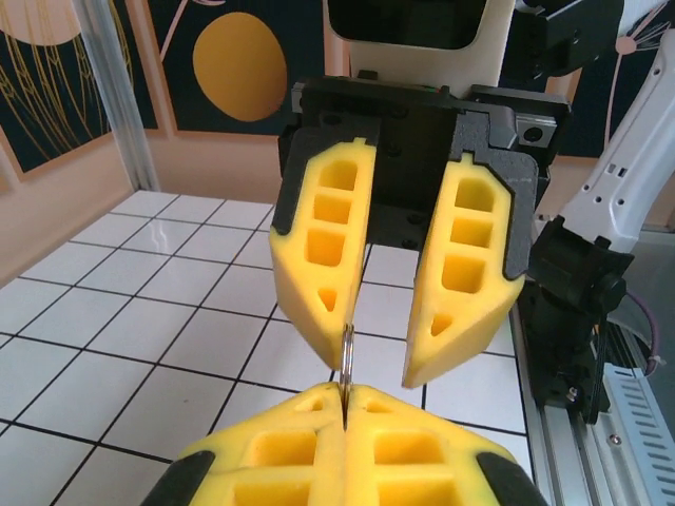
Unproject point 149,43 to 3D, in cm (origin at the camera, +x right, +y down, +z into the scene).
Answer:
(-33.5, -38.1, 74.4)

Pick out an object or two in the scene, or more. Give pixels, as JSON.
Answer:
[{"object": "keyring", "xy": [345, 357]}]

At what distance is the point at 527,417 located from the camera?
1.347ft

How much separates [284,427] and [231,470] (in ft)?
0.04

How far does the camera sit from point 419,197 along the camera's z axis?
16.2cm

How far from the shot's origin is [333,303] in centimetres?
11.2

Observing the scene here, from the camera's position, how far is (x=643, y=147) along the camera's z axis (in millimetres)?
361

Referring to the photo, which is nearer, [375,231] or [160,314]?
[375,231]

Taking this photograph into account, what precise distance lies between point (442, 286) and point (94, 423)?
0.44 m

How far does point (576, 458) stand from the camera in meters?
0.38

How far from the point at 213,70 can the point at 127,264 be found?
0.38 metres

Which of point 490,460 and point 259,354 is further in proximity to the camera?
point 259,354

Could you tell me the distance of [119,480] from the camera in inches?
14.47

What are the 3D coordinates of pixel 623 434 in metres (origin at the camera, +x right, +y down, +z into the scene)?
(0.276, 0.172, 0.395)

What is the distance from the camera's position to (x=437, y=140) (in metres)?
0.14

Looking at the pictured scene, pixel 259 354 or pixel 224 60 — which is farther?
pixel 224 60

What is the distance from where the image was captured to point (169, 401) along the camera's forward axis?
43.5 cm

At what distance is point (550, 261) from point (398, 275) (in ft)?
0.74
